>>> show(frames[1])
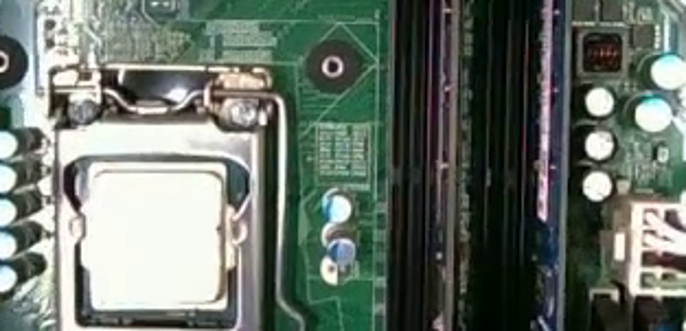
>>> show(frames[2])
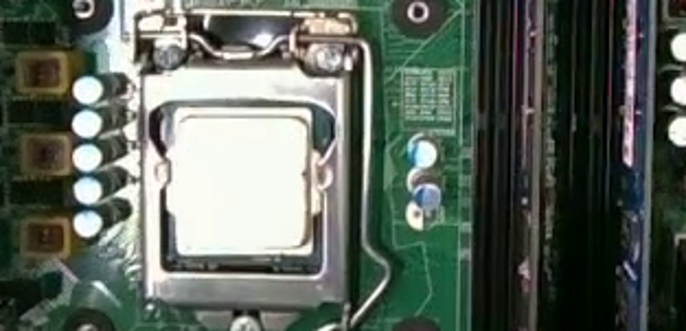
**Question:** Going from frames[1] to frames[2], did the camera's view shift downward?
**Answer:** yes

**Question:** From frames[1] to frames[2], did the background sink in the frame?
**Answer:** no

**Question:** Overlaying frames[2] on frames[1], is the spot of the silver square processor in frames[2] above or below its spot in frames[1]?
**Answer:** above

